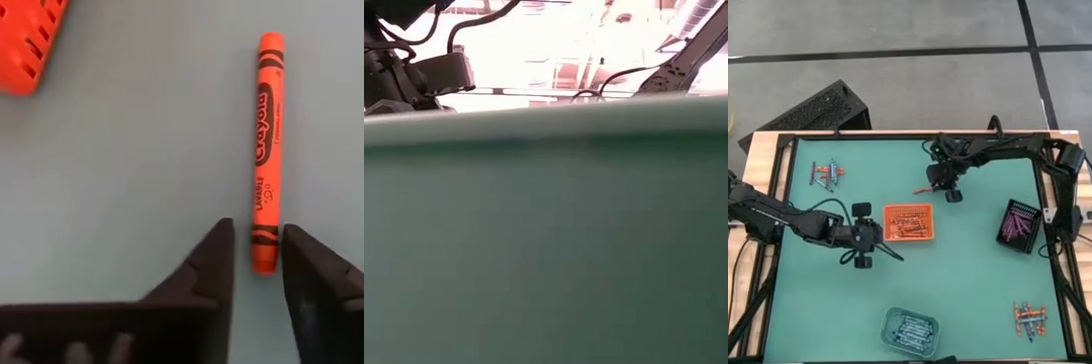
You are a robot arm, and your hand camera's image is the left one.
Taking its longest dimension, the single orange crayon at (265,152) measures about 3.3 inches.
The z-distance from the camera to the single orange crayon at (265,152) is 4.3 inches.
